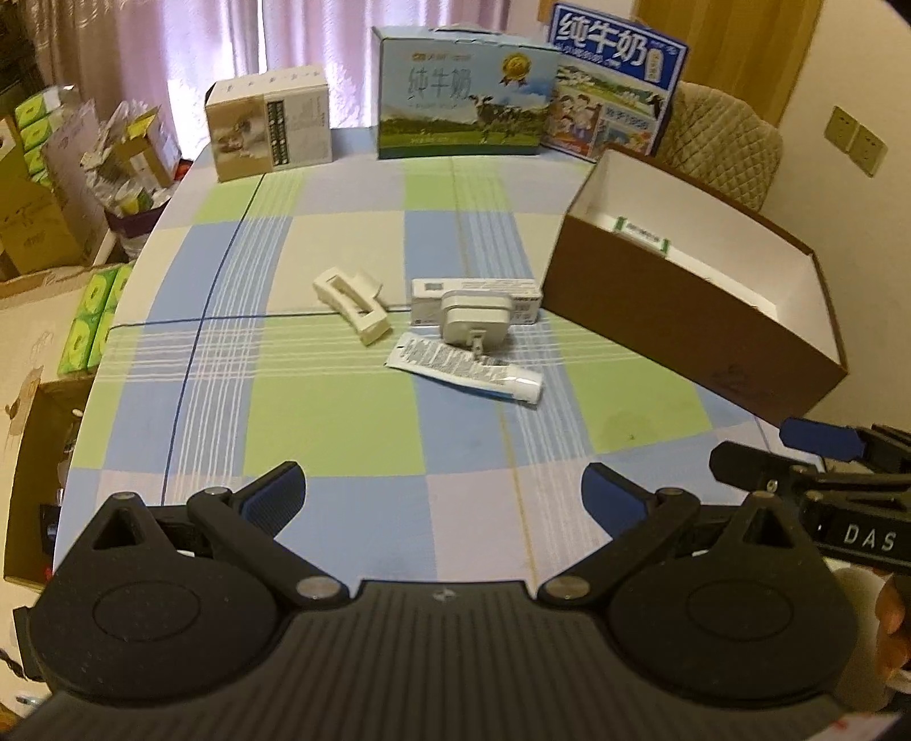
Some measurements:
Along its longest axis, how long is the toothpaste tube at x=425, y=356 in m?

0.139 metres

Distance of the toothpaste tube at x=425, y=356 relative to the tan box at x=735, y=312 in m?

0.294 metres

